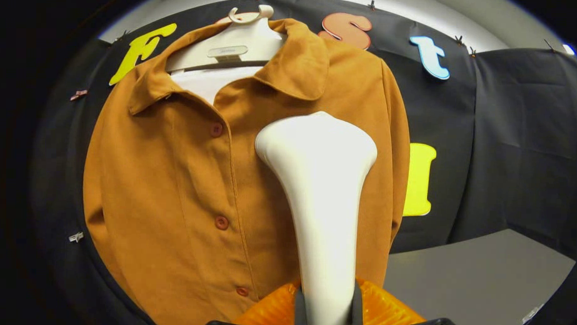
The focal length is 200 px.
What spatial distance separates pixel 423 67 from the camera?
602 mm

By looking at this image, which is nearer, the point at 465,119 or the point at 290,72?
the point at 290,72

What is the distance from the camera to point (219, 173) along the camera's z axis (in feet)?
0.60

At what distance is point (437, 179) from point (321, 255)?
79.6 centimetres

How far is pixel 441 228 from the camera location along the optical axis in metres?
0.68

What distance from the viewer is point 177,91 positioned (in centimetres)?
16.5

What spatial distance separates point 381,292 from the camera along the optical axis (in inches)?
3.47

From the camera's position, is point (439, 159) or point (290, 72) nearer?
point (290, 72)

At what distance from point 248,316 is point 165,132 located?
0.621 ft

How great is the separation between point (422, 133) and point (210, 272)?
2.575 ft

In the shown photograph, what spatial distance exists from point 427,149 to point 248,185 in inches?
28.30

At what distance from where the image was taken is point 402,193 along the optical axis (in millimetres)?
195

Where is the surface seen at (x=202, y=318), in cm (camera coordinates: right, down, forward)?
(-13.0, 21.5, 17.1)

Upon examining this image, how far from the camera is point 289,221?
0.19 meters

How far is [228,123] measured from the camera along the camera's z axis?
17.5cm

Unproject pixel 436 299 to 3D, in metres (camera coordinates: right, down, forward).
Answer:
(0.196, 0.213, 0.162)

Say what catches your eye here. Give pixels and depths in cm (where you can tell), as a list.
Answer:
- bench (476, 283): 15.9 cm
- garment steamer (317, 208): 11.1 cm
- booth wall (526, 126)
- hanger (232, 42)
- shirt (175, 196): 18.2 cm
